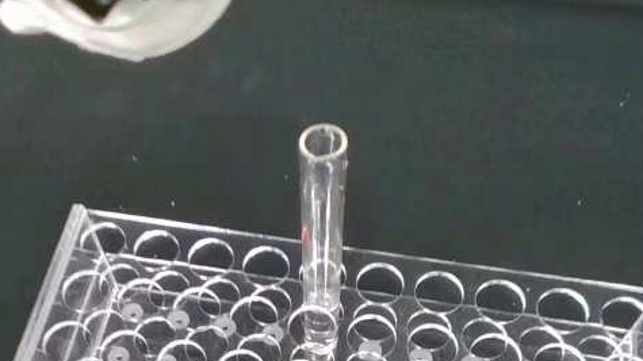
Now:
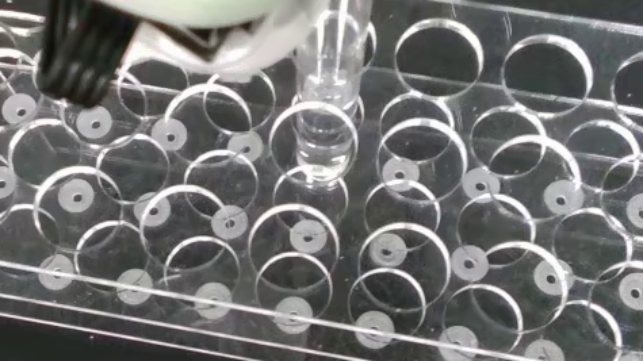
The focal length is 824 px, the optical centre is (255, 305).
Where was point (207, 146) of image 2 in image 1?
[249, 333]
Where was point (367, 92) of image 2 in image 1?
[345, 301]
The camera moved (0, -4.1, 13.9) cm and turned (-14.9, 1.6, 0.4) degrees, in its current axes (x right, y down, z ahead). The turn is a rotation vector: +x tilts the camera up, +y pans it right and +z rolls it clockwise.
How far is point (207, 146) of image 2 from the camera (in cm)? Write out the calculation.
In image 1: (249, 333)
Lens distortion: small
Corrected for the turn = (249, 333) rotated by (14.9, -1.6, -0.4) degrees = (225, 116)
Parallax in y = 116 - 146 = -30 px
Pixels from centre = 116 - 305 = -189 px
Depth = (focal length · move down - pixels from centre · move ahead) / parallax = (824 · (-4.1) - (-189) · 13.9) / (-30) = (-3378.4 - (-2627.1)) / (-30) = -751.3 / (-30) = 25.0 cm
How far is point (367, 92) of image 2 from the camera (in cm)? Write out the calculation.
In image 1: (345, 301)
Lens distortion: small
Corrected for the turn = (345, 301) rotated by (14.9, -1.6, -0.4) degrees = (324, 81)
Parallax in x = 324 - 367 = -43 px
Pixels from centre = 324 - 255 = 69 px
Depth = (focal length · move right - pixels from centre · move ahead) / parallax = (824 · 0 - 69 · 13.9) / (-43) = (0 - 959.1) / (-43) = -959.1 / (-43) = 22.3 cm
